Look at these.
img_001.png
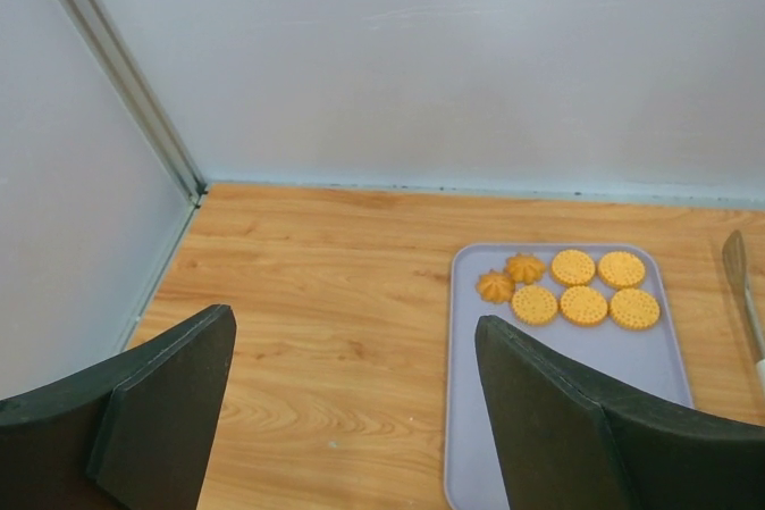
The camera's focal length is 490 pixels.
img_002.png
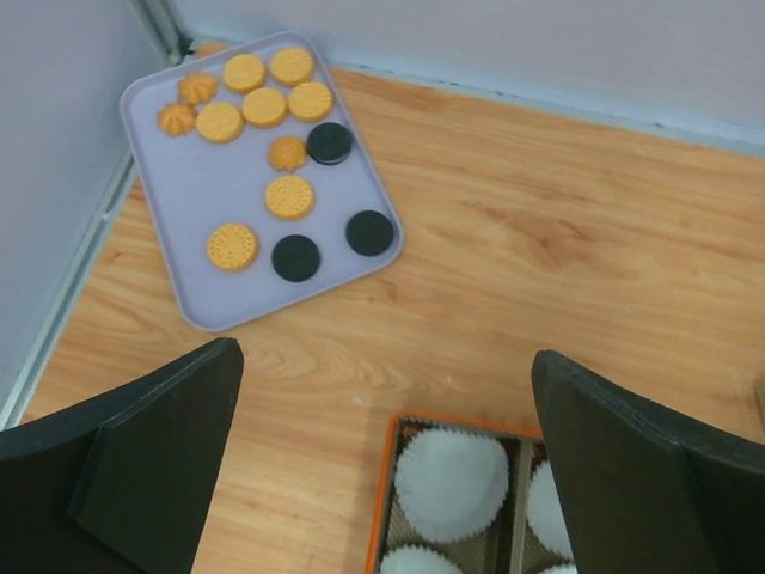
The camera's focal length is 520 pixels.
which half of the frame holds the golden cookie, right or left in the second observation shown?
Left
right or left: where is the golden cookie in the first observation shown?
Right
